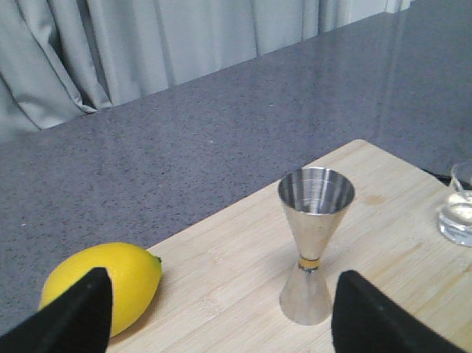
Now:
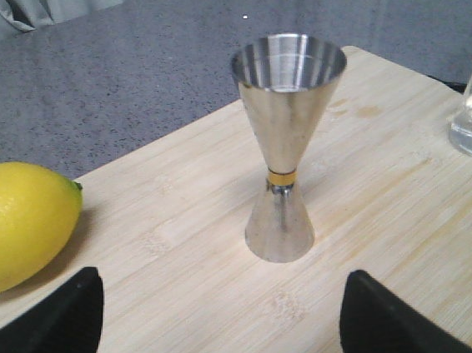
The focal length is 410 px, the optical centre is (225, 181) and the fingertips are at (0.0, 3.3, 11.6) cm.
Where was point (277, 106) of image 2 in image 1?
[309, 221]
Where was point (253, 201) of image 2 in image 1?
[285, 274]
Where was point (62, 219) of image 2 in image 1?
[150, 285]
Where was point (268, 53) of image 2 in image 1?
[302, 178]
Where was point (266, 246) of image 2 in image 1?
[296, 312]
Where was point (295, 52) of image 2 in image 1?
[321, 178]
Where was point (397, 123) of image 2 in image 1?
[397, 211]
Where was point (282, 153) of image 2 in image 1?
[311, 248]
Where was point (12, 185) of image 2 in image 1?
[121, 261]
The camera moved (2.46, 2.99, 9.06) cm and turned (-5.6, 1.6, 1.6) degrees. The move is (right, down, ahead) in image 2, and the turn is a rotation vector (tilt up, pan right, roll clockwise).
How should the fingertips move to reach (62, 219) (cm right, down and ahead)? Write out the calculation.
Same point in image 1: (150, 285)
Lens distortion: small
Without the rotation = (150, 285) rotated by (5.6, -1.6, -1.6) degrees = (142, 246)
Shift in x = 142 - 62 = 80 px
Pixels from centre = 142 - 225 = -83 px
Depth = (focal length * move right - pixels from centre * move ahead) / shift = (410 * 2.46 - (-83) * 9.06) / 80 = (1008.6 - (-751.98)) / 80 = 1760.58 / 80 = 22.0 cm
Right of the camera = (x - centre x) * depth / focal length = (62 - 225) * 22.0 / 410 = -8.7 cm
Down from the camera = (y - centre y) * depth / focal length = (219 - 181) * 22.0 / 410 = 2.0 cm
Offset = (right, down, depth) - fingertips = (-8.7, 2.0, 22.0) - (0.0, 3.3, 11.6) = (-8.7, -1.3, 10.4) cm
Between the fingers? no
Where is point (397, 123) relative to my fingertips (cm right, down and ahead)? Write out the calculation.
Same point in image 1: (397, 211)
Lens distortion: small
Without the rotation = (397, 211) rotated by (5.6, -1.6, -1.6) degrees = (384, 166)
Shift in y = 166 - 123 = 43 px
Pixels from centre = 166 - 181 = -15 px
Depth = (focal length * move down - pixels from centre * move ahead) / shift = (410 * 2.99 - (-15) * 9.06) / 43 = (1225.9 - (-135.9)) / 43 = 1361.8 / 43 = 31.7 cm
Right of the camera: about 13.1 cm
Down from the camera: about -4.5 cm
Offset = (right, down, depth) - fingertips = (13.1, -4.5, 31.7) - (0.0, 3.3, 11.6) = (13.1, -7.8, 20.1) cm
Between the fingers? no
